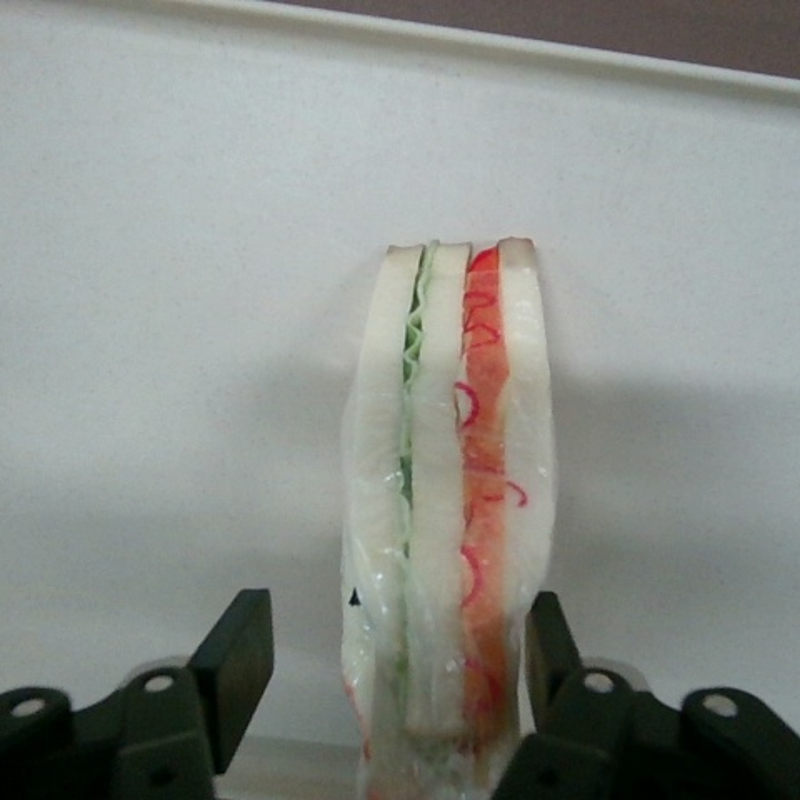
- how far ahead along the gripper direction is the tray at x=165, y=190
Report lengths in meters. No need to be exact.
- 0.06 m.
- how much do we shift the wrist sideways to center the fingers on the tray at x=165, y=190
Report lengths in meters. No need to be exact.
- Left: 0.08 m.
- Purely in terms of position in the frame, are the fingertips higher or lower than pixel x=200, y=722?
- Higher.
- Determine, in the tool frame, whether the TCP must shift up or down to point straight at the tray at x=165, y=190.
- Up.
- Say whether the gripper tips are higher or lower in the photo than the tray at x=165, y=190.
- Lower.
